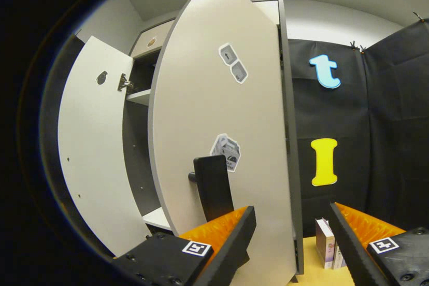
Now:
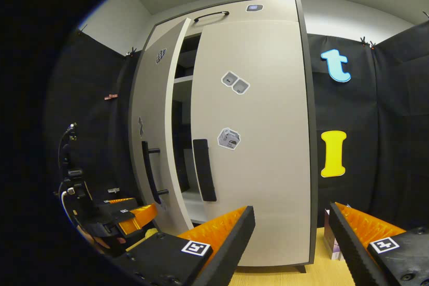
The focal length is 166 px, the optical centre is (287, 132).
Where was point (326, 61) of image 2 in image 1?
[314, 67]
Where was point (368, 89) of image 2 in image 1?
[358, 95]
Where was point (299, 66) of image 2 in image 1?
[278, 71]
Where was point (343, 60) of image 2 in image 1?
[333, 65]
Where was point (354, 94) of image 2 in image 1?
[344, 100]
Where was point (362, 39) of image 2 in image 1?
[352, 44]
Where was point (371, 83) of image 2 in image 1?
[361, 88]
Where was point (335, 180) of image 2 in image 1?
[326, 188]
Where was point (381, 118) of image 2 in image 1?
[372, 124]
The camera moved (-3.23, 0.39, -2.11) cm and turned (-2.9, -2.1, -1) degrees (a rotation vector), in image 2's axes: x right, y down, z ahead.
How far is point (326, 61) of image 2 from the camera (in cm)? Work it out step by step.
Match in image 1: (314, 67)
Lens distortion: too large to triangulate
Depth ≈ 102.7 cm
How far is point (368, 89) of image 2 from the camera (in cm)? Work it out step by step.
Match in image 1: (358, 95)
Lens distortion: too large to triangulate
Depth ≈ 109.4 cm
